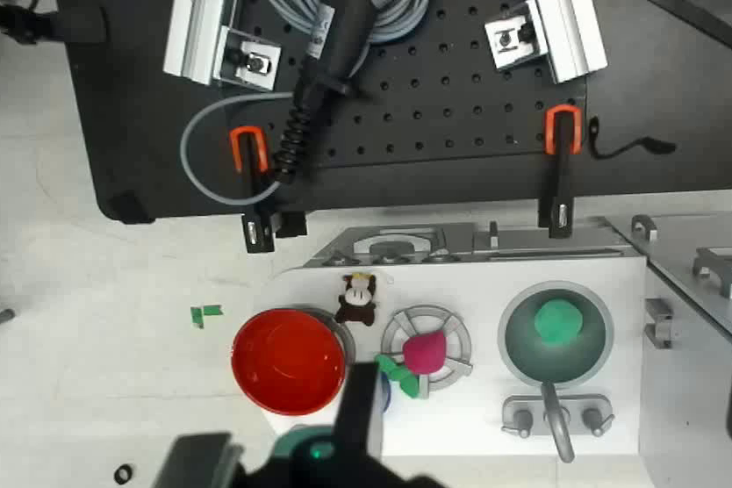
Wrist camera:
The width across the red bowl works out to 6.2 inches.
In this image, the depth of the red bowl is roughly 37.0 inches.
The direct distance between the brown plush toy seen at (355, 301) and the red bowl seen at (289, 356) works out to 5.4 inches.
